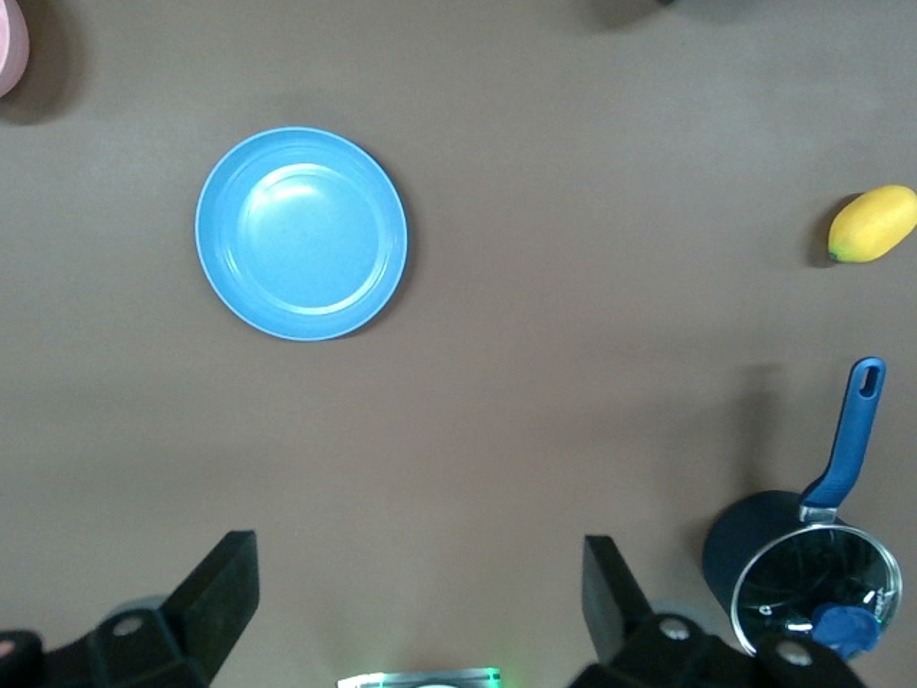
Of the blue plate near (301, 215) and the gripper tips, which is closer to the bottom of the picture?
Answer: the gripper tips
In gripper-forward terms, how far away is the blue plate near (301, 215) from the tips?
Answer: approximately 0.39 m
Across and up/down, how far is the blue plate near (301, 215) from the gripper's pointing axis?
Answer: 0.14 m left, 0.14 m up
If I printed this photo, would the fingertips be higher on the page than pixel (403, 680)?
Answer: yes
